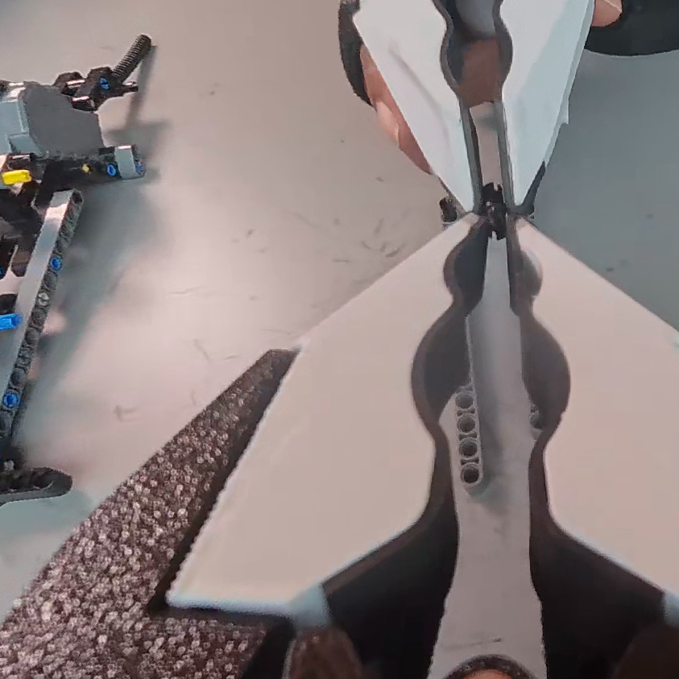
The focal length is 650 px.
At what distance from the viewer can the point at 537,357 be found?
102 millimetres

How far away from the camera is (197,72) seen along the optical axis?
37.3 centimetres

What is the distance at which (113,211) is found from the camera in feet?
1.061

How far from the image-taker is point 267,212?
0.292 metres

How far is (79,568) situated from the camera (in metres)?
0.077

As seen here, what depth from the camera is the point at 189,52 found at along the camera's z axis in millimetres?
387
